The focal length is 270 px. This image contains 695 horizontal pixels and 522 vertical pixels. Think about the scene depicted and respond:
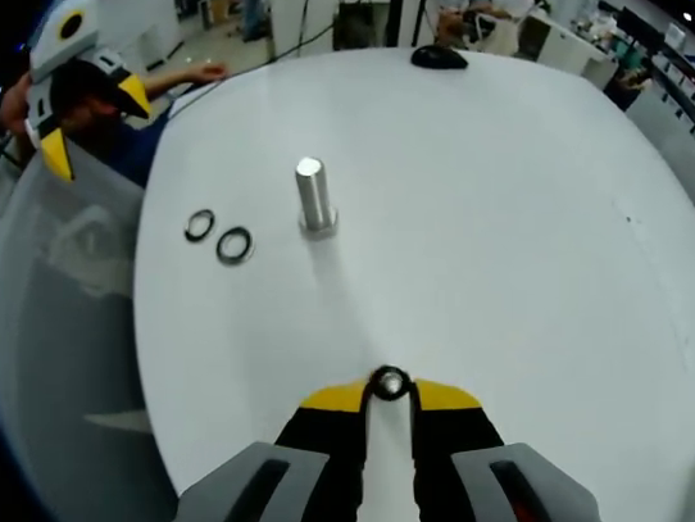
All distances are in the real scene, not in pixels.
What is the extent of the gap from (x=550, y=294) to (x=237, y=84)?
516mm

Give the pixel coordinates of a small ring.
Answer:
[391,382]

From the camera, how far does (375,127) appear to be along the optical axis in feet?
0.92

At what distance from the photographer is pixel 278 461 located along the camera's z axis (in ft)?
0.17

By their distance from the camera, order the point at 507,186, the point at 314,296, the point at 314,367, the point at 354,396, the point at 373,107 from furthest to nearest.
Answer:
the point at 373,107, the point at 507,186, the point at 314,296, the point at 314,367, the point at 354,396

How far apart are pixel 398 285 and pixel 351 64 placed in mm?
385

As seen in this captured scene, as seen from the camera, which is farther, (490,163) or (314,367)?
(490,163)

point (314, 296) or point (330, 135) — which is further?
point (330, 135)

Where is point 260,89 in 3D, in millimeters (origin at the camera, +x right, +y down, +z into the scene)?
(-139, -258, 339)

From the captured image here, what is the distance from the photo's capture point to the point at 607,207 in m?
0.23

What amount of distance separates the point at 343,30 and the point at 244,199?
2.36m

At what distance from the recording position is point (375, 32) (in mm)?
1678

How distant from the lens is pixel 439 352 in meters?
0.17

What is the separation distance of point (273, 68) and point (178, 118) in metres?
0.18

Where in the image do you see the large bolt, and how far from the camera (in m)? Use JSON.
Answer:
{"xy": [313, 198], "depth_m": 0.179}

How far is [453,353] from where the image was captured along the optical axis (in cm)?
17.1

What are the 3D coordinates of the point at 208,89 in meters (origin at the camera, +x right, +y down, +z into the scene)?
(-0.257, -0.299, 0.364)

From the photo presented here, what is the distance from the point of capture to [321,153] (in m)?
0.26

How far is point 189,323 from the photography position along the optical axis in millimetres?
187
